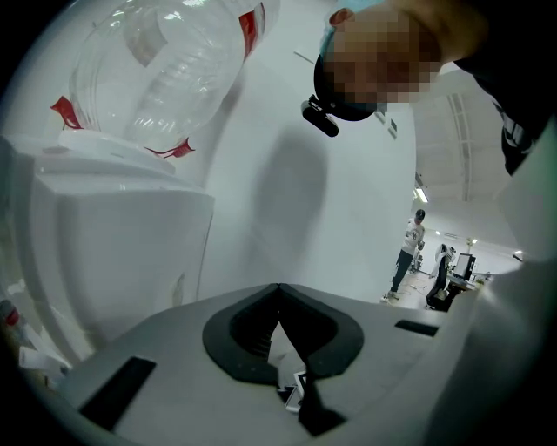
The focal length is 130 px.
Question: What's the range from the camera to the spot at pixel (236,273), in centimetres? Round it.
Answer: The spot at pixel (236,273) appears at a camera distance of 33 cm.

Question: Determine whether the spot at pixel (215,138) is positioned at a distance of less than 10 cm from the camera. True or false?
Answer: false

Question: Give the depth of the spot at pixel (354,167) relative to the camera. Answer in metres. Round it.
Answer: From the lens, the spot at pixel (354,167) is about 0.40 m away.

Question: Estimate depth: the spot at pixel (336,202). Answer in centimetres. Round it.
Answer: The spot at pixel (336,202) lies at roughly 39 cm from the camera.

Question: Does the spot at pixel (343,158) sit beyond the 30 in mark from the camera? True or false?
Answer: false

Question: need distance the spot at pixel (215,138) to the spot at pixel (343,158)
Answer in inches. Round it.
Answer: The segment joining the spot at pixel (215,138) and the spot at pixel (343,158) has a length of 15 in.

